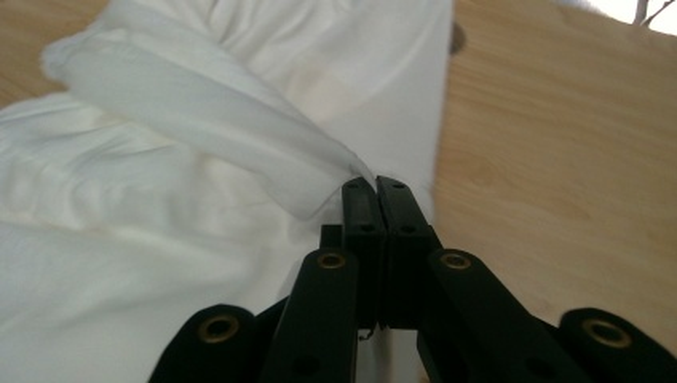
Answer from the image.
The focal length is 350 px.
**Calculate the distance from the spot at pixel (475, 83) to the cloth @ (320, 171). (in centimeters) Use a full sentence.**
The distance from the spot at pixel (475, 83) to the cloth @ (320, 171) is 13.2 cm.

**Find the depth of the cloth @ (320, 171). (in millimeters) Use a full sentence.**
The range from the camera to the cloth @ (320, 171) is 174 mm.

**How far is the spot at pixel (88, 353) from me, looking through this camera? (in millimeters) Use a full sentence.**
The camera sees the spot at pixel (88, 353) at a depth of 133 mm.

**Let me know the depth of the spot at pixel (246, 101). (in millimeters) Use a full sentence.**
Seen from the camera, the spot at pixel (246, 101) lies at a depth of 188 mm.

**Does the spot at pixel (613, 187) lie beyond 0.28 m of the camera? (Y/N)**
N

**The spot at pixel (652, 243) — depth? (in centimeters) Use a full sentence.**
The camera sees the spot at pixel (652, 243) at a depth of 17.7 cm.

